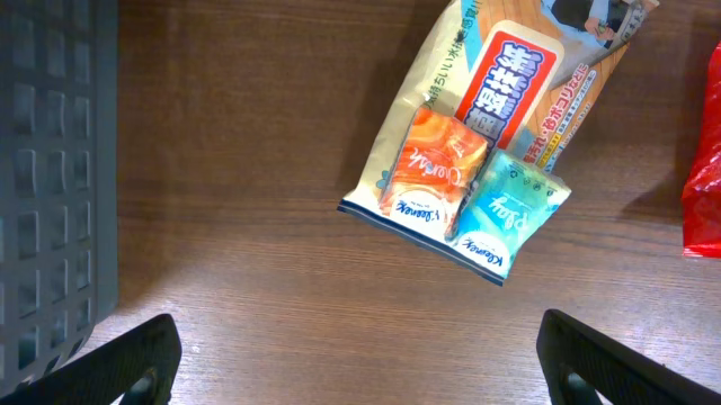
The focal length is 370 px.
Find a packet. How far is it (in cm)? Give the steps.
Pixel: (519, 195)
Edge pixels: (477, 263), (535, 166)
Size in the image = sqrt((535 - 477)**2 + (263 - 166)**2) = 113 px
True size ~ 7.3 cm
Distance from the camera = focal length * true size / size in the image = 370 * 7.3 / 113 = 23.9 cm
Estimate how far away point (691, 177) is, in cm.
26.5
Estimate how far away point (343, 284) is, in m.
0.30
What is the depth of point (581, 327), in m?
0.08
